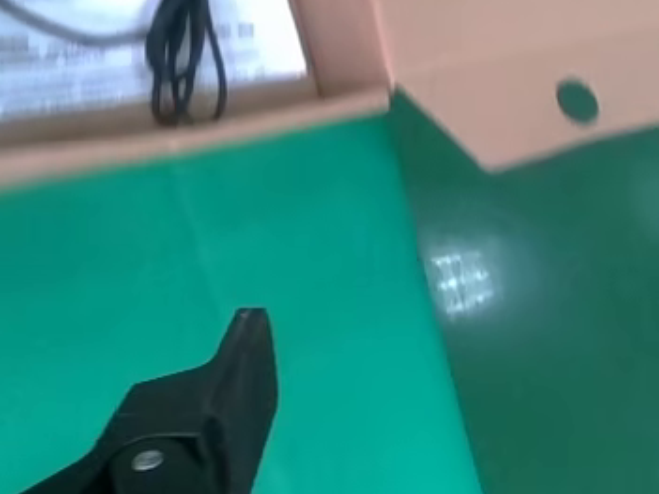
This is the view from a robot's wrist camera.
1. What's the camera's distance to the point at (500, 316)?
0.418 m
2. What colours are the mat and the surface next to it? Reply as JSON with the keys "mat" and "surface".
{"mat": "bright green", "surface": "dark green"}
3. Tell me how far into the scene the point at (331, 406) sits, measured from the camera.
0.366 m
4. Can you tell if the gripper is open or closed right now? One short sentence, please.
I can't tell for sure, because only one black part of the gripper is visible at the bottom edge.
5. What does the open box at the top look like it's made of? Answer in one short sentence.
It seems to be made of brown cardboard.
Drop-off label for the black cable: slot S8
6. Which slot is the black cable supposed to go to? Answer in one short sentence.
The black cable should go to slot S8.
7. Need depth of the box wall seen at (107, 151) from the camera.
0.284 m
